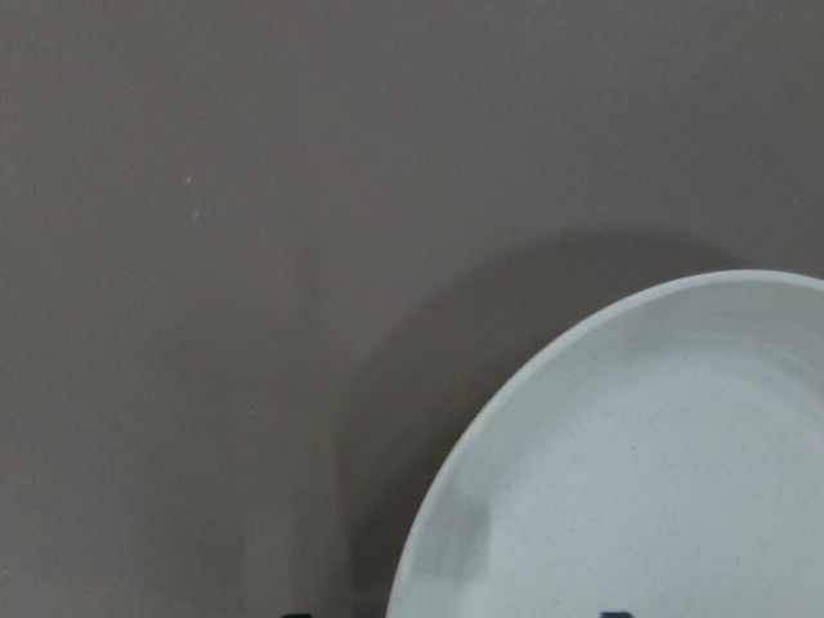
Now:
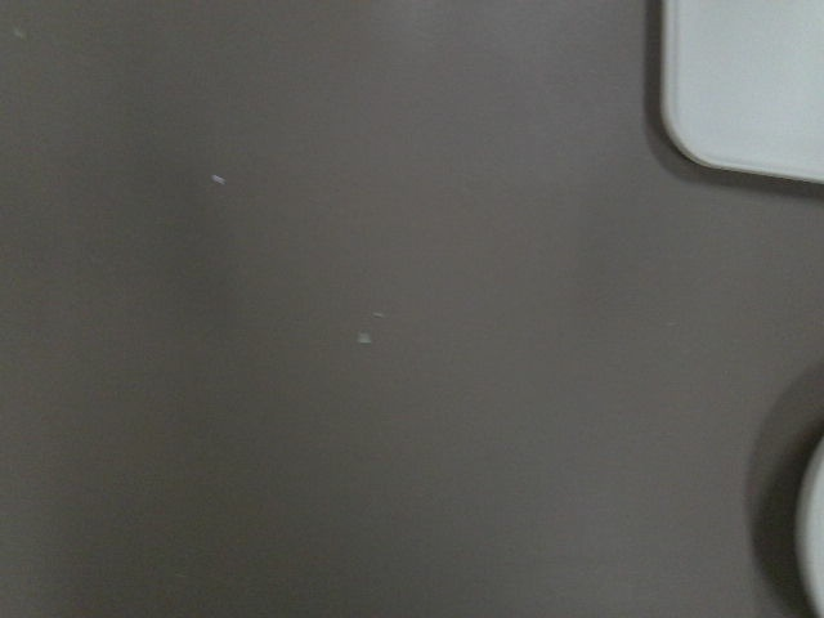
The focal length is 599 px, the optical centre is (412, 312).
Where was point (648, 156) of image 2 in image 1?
out of view
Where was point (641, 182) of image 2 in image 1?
out of view
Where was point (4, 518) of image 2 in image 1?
out of view
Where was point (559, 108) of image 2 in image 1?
out of view
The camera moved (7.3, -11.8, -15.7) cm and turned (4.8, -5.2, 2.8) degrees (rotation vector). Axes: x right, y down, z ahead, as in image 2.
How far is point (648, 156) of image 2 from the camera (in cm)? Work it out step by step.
Same point in image 1: out of view, so can't triangulate
Depth: about 35.2 cm
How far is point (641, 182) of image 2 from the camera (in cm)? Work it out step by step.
Same point in image 1: out of view, so can't triangulate
Depth: about 35.0 cm
